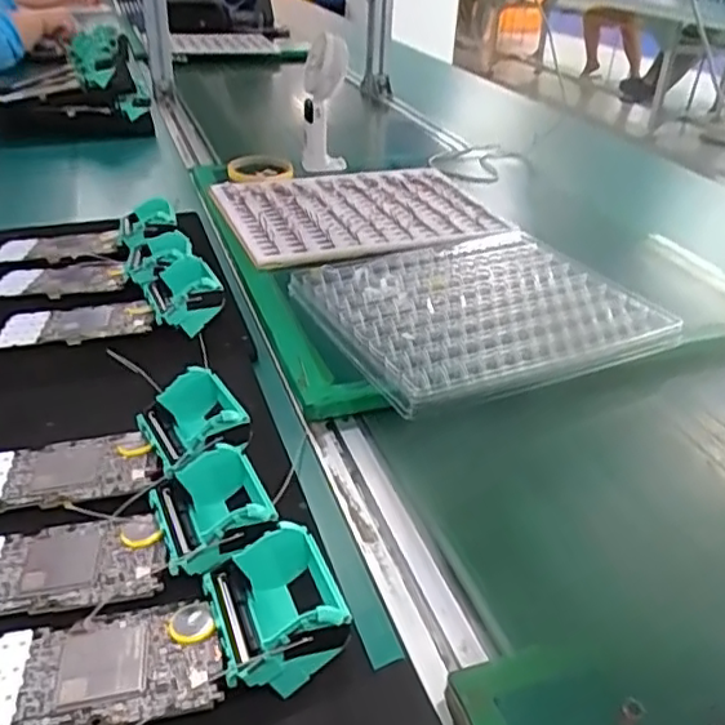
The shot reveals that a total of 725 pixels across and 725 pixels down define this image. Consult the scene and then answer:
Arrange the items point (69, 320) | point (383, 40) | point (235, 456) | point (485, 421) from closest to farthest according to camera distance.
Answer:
point (235, 456)
point (485, 421)
point (69, 320)
point (383, 40)

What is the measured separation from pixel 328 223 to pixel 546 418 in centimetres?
41.3

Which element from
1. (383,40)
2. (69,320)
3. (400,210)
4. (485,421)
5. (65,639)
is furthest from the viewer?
(383,40)

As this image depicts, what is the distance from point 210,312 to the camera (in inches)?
25.93

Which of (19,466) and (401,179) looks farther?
(401,179)

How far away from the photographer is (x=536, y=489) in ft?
1.84

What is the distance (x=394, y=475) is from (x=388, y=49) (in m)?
1.42

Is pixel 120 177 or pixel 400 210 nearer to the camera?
pixel 400 210

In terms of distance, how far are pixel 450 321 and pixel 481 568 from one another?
213mm

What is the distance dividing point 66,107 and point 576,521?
59.41 inches

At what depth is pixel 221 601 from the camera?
366 mm

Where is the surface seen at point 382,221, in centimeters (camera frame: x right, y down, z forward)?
(2.5, -17.4, 88.7)

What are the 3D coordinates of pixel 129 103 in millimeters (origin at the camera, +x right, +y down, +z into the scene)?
(-512, -569, 1580)

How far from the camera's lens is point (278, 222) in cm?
87.1

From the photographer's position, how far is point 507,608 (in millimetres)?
555

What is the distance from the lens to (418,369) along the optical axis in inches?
22.35

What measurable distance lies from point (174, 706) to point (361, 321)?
37.1cm

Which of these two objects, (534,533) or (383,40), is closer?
(534,533)

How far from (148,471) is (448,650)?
0.22m

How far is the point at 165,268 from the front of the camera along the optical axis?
69.5 centimetres

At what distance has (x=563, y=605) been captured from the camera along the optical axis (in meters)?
0.55

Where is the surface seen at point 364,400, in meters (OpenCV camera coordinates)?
(0.002, 0.030, 0.569)

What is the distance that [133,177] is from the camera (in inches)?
52.59
